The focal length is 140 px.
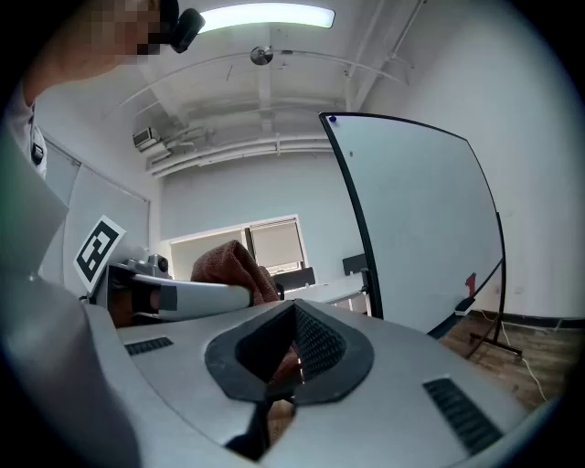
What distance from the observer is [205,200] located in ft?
6.206

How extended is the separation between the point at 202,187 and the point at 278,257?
1.639 meters

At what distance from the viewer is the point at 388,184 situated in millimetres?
382

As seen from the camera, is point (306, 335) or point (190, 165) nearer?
point (306, 335)

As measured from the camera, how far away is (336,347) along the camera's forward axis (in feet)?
0.184

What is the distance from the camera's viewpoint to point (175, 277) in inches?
70.49

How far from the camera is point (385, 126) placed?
421 millimetres

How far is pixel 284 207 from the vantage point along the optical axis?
2.032m

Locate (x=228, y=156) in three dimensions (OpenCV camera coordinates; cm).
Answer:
(-93.5, -110.3, 173.0)

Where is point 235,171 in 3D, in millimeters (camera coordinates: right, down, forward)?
(-931, -986, 1990)

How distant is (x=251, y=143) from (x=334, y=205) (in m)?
1.518

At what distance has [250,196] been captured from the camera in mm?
1987

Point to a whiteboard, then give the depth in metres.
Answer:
[416,219], 0.365 metres

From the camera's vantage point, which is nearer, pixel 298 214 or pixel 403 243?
pixel 403 243

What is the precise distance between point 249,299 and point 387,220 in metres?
0.414

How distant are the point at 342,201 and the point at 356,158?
1.870 m

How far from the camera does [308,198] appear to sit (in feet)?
6.840
